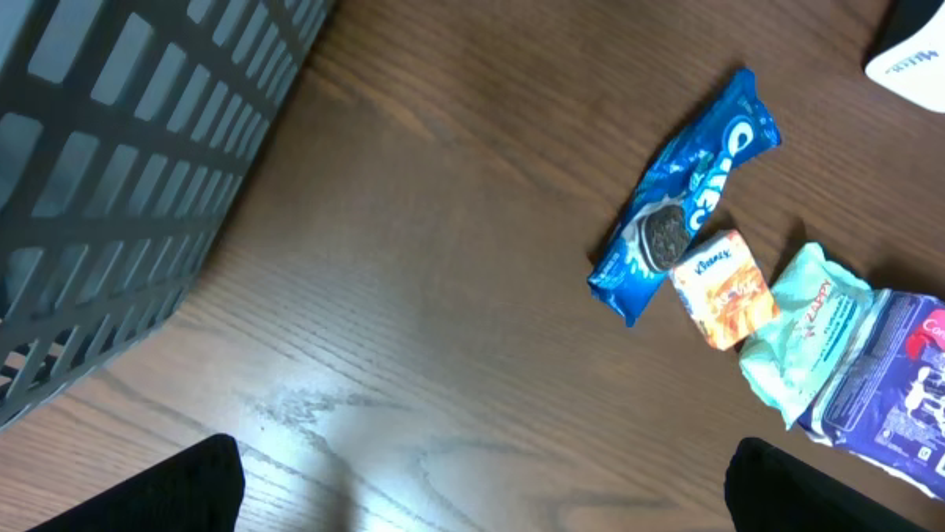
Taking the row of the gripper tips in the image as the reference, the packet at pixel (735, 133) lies above it.
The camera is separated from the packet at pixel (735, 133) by 34.1 cm.
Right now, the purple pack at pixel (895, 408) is 38.6 cm from the gripper tips.
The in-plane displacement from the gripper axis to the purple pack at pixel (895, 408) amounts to 28.6 cm to the right and 15.9 cm down.
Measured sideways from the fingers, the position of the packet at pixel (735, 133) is 17.0 cm to the right.
